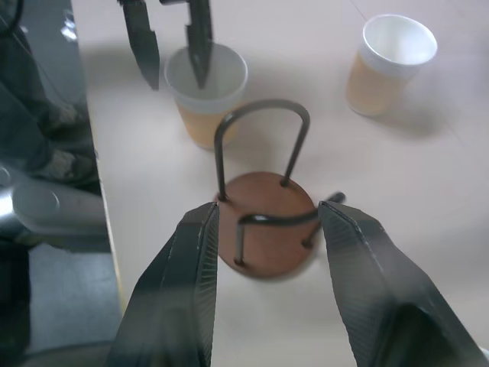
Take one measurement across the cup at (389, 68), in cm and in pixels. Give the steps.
Real size ≈ 6.0 cm
Endpoints: (361, 43), (406, 83)
Apparent size = √((406 − 361)² + (83 − 43)²) = 60 px
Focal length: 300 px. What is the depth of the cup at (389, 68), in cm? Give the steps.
Distance = focal length × real size / apparent size = 300 × 6.0 / 60 = 30.0 cm
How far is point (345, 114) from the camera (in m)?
0.35
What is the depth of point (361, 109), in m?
0.35
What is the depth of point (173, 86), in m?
0.26
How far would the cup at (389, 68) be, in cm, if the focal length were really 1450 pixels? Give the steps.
Distance = focal length × real size / apparent size = 1450 × 6.0 / 60 = 145.0 cm
